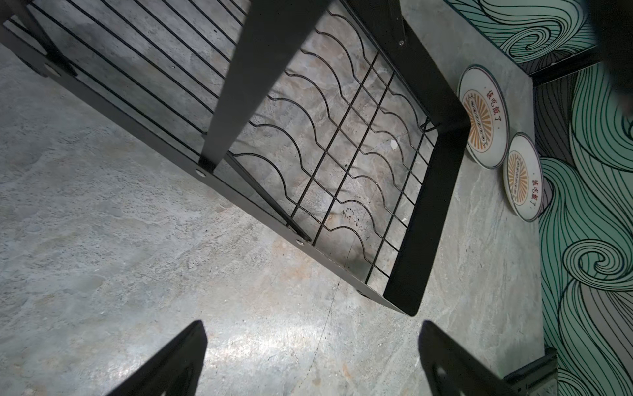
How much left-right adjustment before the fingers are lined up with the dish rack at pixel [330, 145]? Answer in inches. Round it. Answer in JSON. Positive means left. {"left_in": -1}
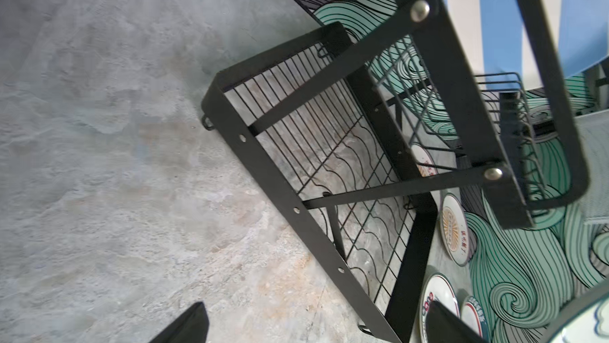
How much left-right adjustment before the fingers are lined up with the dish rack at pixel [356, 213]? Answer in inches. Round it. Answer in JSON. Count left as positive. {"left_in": -3}
